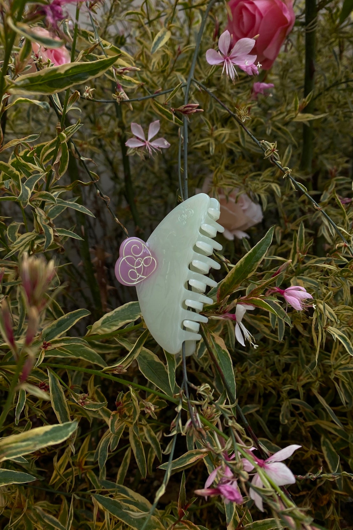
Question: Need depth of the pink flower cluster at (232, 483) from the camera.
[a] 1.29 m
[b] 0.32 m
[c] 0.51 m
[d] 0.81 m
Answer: [b]

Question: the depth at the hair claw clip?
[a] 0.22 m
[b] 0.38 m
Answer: [b]

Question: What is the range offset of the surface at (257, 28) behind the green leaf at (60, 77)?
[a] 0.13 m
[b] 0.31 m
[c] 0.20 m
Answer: [c]

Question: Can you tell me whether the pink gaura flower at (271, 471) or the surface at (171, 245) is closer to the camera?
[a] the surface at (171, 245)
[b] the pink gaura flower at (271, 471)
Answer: [b]

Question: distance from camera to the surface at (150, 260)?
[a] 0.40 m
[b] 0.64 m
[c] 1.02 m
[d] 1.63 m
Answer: [a]

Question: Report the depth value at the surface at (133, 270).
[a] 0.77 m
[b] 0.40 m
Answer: [b]

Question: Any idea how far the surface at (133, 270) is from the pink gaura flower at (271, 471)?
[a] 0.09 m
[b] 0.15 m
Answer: [b]

